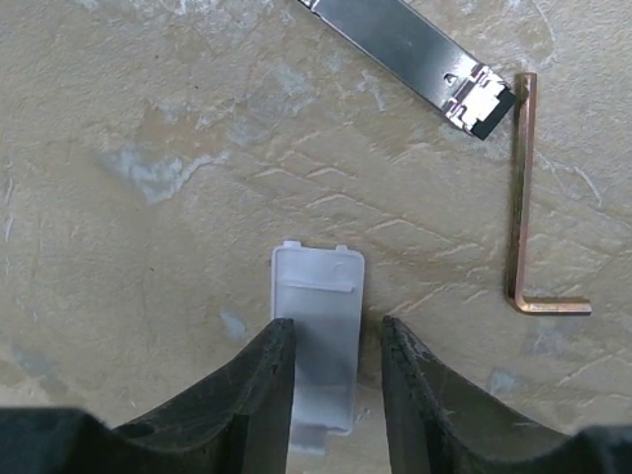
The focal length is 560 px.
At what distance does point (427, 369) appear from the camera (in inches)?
4.02

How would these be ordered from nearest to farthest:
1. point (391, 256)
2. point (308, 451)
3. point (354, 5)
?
point (354, 5), point (391, 256), point (308, 451)

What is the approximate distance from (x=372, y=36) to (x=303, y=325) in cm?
7.7

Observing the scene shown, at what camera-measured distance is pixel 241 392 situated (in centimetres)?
9.1

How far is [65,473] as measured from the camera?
0.107 ft

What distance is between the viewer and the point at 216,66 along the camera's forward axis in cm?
13.4

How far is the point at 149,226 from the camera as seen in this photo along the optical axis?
148mm

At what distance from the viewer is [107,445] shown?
0.038 metres

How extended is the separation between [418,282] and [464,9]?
0.221ft

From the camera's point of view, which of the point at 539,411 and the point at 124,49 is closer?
the point at 124,49

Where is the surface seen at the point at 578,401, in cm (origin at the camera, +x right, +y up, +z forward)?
(7.4, -4.6, 15.3)

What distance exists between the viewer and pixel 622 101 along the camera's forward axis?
0.417 ft

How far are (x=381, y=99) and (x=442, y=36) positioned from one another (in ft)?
0.070

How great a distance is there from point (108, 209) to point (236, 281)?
0.124 feet

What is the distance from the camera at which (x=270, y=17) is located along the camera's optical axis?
0.129 m

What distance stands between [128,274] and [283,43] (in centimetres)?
7.4

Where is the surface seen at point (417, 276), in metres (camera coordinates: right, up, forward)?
(0.027, -0.010, 0.146)

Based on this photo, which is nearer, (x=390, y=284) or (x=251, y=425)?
(x=251, y=425)

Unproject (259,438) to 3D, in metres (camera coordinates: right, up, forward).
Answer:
(-0.008, -0.028, 0.079)

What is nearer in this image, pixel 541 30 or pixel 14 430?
pixel 14 430

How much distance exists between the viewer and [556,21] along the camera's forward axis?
12.3cm

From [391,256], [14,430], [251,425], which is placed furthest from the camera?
[391,256]

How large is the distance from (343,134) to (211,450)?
92 mm
